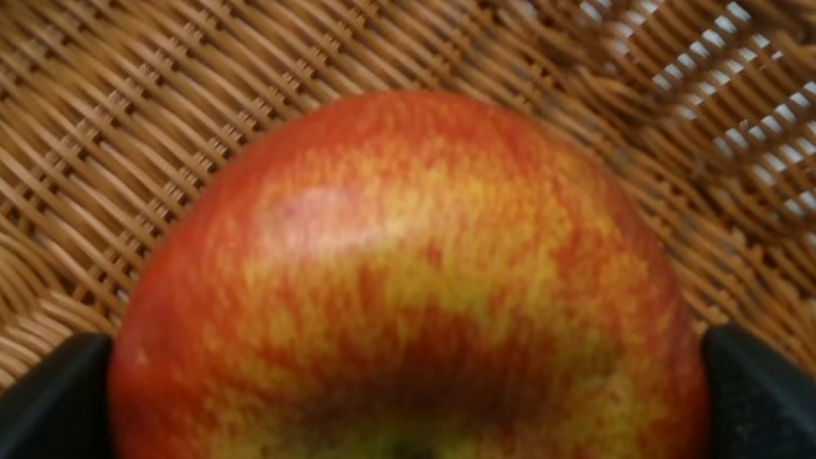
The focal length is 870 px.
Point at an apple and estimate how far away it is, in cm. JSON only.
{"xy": [413, 272], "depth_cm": 9.5}
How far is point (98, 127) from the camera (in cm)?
20.9
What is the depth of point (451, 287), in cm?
9.5
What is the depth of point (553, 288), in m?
0.096
